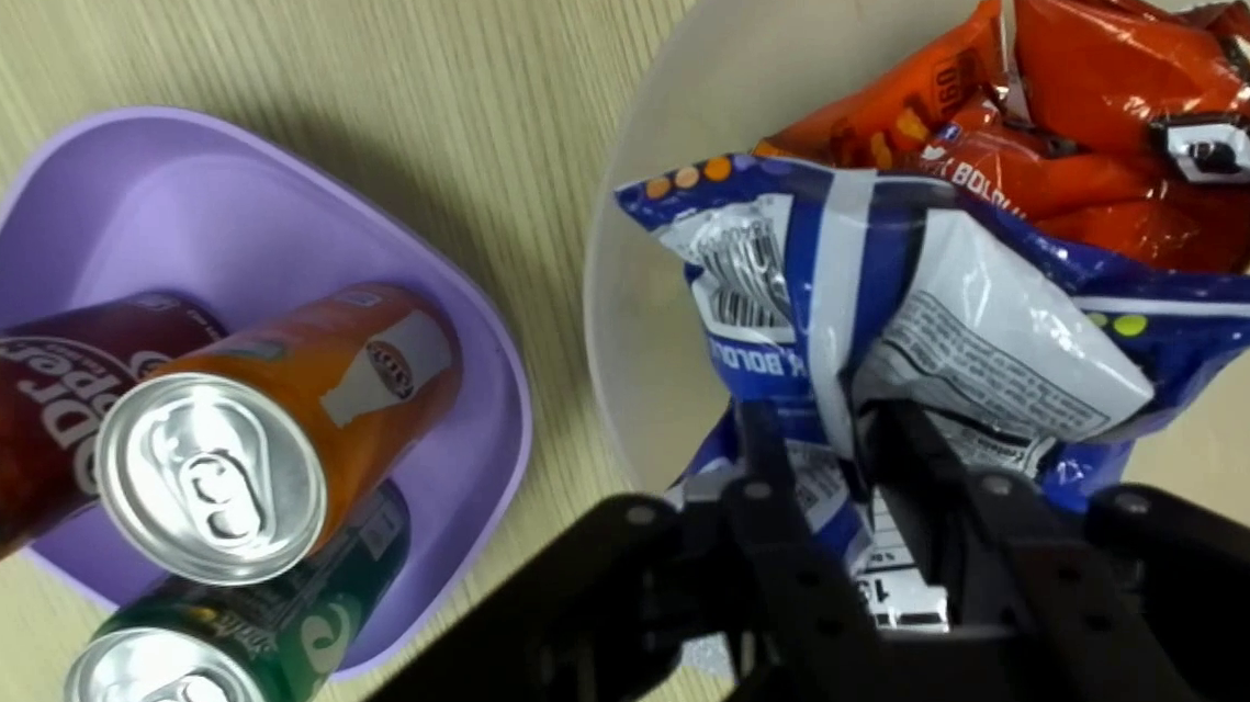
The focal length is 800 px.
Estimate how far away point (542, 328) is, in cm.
28.5
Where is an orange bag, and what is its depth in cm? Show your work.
Pixel: (874, 125)
Edges: (879, 79), (921, 145)
Apparent span = √((921 − 879)² + (145 − 79)²) = 78 px
True span ≈ 1.9 cm
Depth = focal length × true span / apparent span = 800 × 1.9 / 78 = 19.5 cm
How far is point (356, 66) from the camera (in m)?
0.261
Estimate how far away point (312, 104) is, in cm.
26.6
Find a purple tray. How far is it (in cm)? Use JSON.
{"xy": [161, 202], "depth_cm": 27.6}
